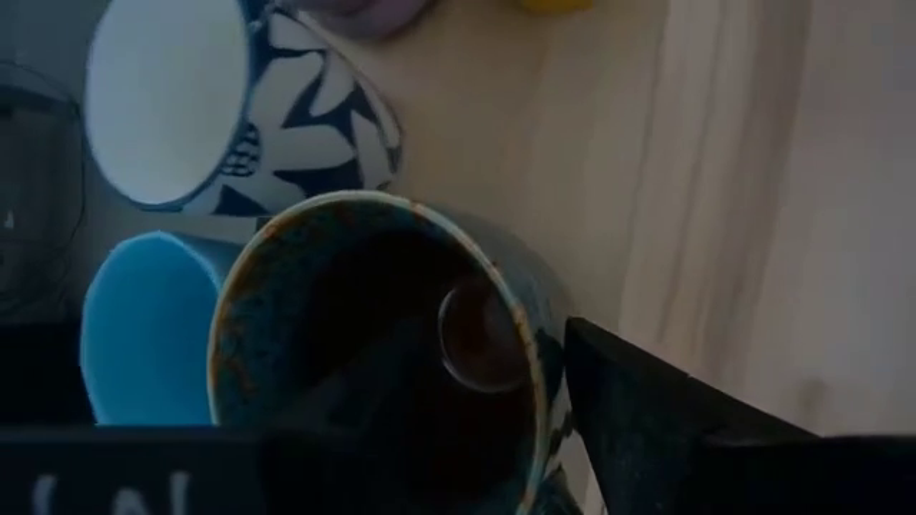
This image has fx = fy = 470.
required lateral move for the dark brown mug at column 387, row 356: left
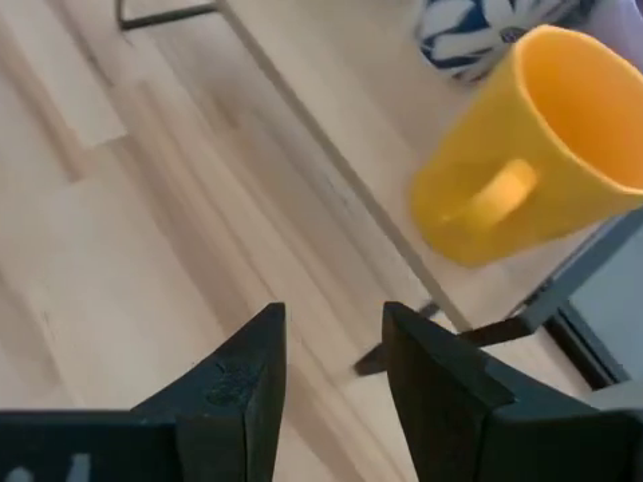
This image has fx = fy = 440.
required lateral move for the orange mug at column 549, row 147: right
